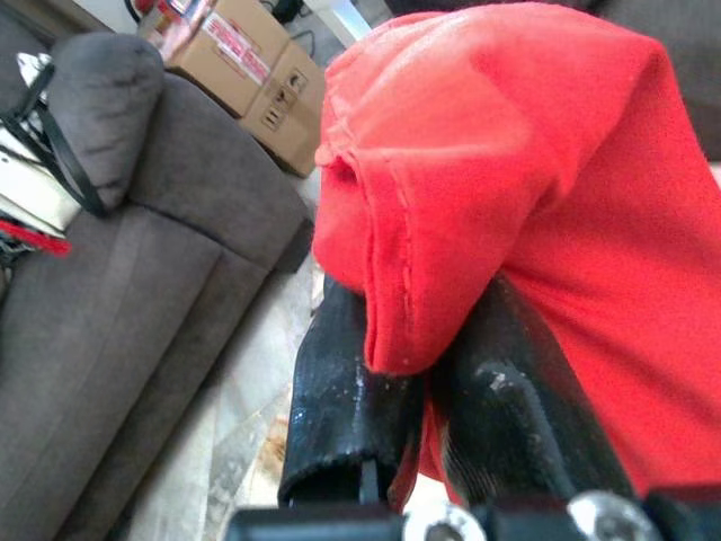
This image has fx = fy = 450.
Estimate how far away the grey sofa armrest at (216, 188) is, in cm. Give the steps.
True size ~ 21.1 cm
Opposite edges: (196, 229), (245, 133)
Size in pixels = sqrt((245 - 196)**2 + (229 - 133)**2) = 108 px
Depth = focal length * true size / size in pixels = 450 * 21.1 / 108 = 87.9 cm
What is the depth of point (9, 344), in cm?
83.2
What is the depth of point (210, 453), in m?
1.051
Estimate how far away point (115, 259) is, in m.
0.816
